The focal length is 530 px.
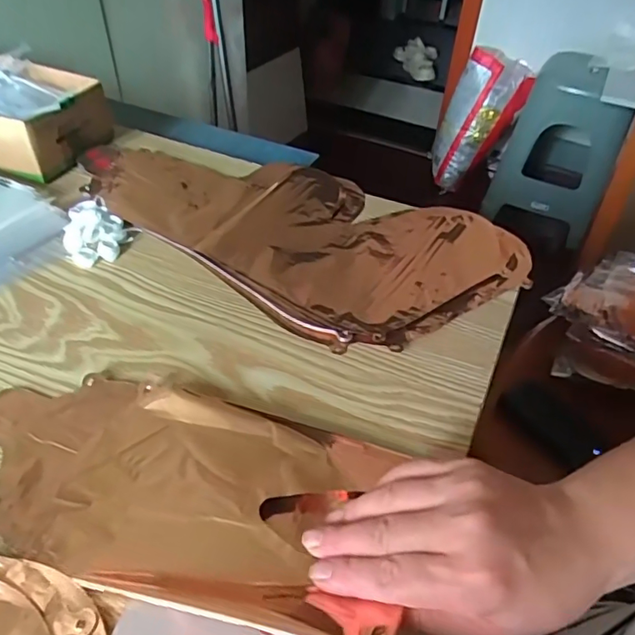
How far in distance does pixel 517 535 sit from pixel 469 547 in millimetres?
26

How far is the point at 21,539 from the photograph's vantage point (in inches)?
12.15

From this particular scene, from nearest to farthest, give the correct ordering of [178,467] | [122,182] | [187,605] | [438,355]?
[187,605] < [178,467] < [438,355] < [122,182]

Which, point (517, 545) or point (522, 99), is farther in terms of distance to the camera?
point (522, 99)

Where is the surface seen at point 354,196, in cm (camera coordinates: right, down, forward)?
(4.2, -13.6, 58.9)

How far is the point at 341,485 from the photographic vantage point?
319 mm

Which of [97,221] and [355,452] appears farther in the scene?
[97,221]

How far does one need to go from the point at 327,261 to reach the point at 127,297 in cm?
18.5

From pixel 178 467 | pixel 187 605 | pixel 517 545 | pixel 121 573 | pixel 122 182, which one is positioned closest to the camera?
pixel 517 545

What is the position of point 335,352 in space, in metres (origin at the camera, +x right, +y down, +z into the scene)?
(0.014, 0.028, 0.420)

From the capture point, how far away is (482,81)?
83.53 inches

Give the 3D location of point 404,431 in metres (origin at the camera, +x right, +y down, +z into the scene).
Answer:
(0.061, 0.080, 0.369)

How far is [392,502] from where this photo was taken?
0.891 feet

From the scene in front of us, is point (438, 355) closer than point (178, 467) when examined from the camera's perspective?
No

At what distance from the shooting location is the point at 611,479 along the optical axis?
27.6 centimetres

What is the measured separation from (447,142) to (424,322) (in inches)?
73.07

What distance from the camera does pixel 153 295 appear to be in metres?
0.466

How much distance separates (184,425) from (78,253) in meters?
0.234

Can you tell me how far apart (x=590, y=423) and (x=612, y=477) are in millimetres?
545

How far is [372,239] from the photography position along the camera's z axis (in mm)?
530

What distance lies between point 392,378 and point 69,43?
41.05 inches

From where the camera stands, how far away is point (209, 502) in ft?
1.033

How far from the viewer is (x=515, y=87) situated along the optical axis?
83.08 inches
